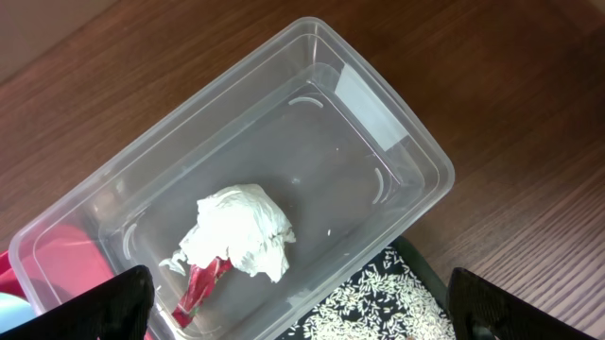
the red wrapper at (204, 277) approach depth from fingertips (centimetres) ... 15.6
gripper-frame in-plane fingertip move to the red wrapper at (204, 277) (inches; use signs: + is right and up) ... (-3.7, -5.9)
